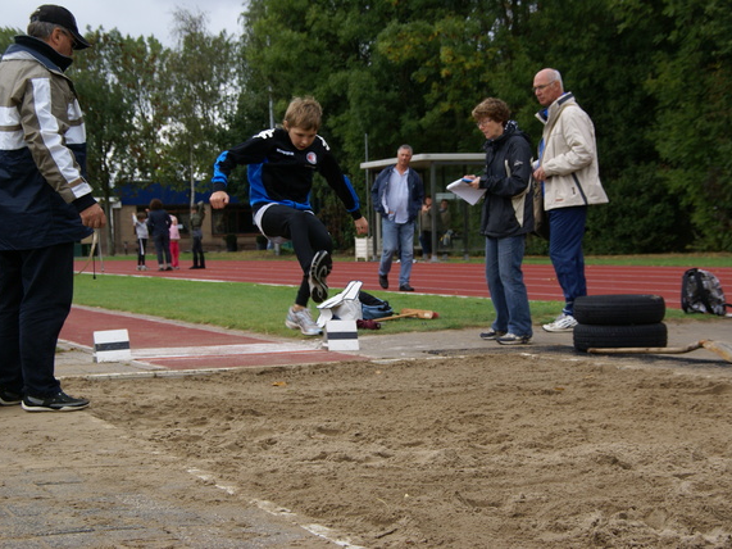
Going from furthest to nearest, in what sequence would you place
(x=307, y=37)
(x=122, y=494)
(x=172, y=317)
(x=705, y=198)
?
(x=307, y=37) → (x=705, y=198) → (x=172, y=317) → (x=122, y=494)

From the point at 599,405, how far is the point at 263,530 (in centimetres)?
252

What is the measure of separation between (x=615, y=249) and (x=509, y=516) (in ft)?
87.5

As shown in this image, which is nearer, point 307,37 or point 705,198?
point 705,198

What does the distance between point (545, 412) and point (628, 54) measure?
28071 millimetres

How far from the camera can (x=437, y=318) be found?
9766mm

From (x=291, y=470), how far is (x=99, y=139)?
4883cm

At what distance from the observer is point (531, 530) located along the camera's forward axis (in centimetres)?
287

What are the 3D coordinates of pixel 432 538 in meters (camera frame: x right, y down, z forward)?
(0.20, 0.79, 2.82)

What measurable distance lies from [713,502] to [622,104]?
94.3ft

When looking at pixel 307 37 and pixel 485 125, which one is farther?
pixel 307 37

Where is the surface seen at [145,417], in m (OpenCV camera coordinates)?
(-1.14, 0.74, 4.81)

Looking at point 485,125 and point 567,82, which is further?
point 567,82

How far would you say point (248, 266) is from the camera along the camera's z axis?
94.2 ft

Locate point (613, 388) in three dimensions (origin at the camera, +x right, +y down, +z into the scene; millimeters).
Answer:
(1445, 663, 5458)

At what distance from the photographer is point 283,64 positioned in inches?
1447

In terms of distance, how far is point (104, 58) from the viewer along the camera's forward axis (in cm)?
5183

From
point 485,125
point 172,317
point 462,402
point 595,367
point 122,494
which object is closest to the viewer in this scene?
point 122,494

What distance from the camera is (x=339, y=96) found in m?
36.4

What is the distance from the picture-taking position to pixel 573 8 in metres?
29.7

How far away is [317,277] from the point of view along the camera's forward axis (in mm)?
8093

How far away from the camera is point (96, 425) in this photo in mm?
4620

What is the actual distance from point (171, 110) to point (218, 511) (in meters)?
51.3
